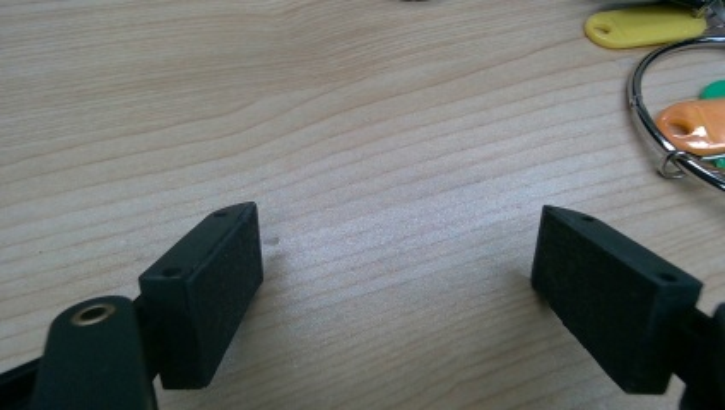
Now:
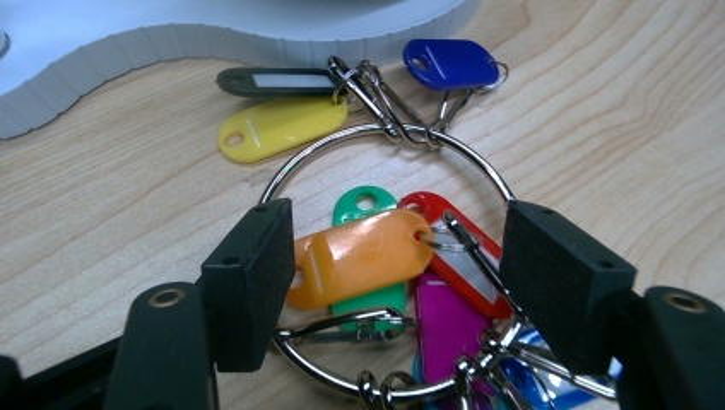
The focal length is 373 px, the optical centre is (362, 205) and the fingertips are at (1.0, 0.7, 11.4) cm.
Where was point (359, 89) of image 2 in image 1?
[717, 10]
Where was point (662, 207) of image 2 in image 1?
out of view
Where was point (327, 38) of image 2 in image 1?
out of view
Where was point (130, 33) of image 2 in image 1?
out of view
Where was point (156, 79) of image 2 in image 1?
out of view
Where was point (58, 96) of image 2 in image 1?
out of view
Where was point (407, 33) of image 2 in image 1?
out of view
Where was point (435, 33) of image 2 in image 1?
out of view
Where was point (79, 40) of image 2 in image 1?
out of view
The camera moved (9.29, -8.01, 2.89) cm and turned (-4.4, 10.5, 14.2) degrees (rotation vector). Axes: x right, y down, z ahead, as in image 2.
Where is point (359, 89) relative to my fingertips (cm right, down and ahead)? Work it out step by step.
In image 1: (717, 10)
Lens distortion: small
Without the rotation = (717, 10) rotated by (4.4, -10.5, -14.2) degrees = (565, -67)
Disparity in x = 565 − 359 = 206 px
Pixels from centre = 565 − 362 = 203 px
Depth = (focal length × move right − pixels from centre × move ahead) ÷ disparity = (373 × 9.29 − 203 × 2.89) ÷ 206 = (3465.17 − 586.67) ÷ 206 = 2878.5 ÷ 206 = 14.0 cm
Right of the camera = (x − centre x) × depth ÷ focal length = (359 − 362) × 14.0 ÷ 373 = -0.1 cm
Down from the camera = (y − centre y) × depth ÷ focal length = (89 − 205) × 14.0 ÷ 373 = -4.4 cm
From the fingertips = (right, down, depth) − fingertips = (-0.1, -4.4, 14.0) − (1.0, 0.7, 11.4) = (-1.1, -5.1, 2.6) cm
Between the fingers? no
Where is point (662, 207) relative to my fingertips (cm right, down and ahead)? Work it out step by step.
In image 1: out of view, so can't triangulate
Depth by eye ≈ 13.0 cm
Right of the camera = (x − centre x) × depth ÷ focal length = (662 − 362) × 13.0 ÷ 373 = 10.5 cm
Down from the camera = (y − centre y) × depth ÷ focal length = (207 − 205) × 13.0 ÷ 373 = 0.1 cm
From the fingertips = (right, down, depth) − fingertips = (10.5, 0.1, 13.0) − (1.0, 0.7, 11.4) = (9.5, -0.6, 1.6) cm
Between the fingers? no
